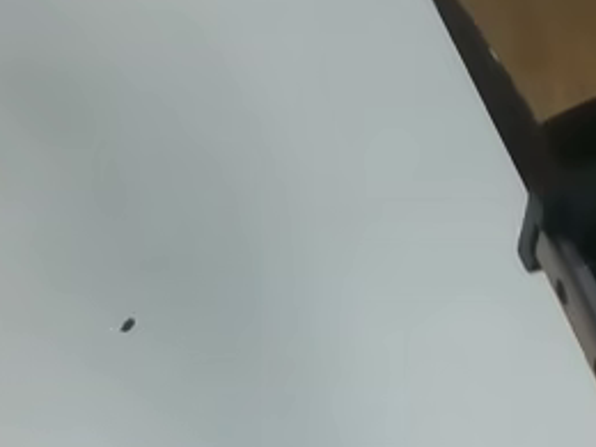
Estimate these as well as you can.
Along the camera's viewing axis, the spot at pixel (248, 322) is 51.1 centimetres out.
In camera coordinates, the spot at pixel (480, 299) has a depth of 63.9 centimetres.
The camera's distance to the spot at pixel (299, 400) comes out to 51.4 centimetres.
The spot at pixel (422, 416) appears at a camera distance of 56.7 centimetres.
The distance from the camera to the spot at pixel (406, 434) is 55.4 centimetres.
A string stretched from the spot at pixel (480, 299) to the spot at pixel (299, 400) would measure 15.4 centimetres.
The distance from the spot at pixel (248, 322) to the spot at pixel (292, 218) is 6.1 centimetres.
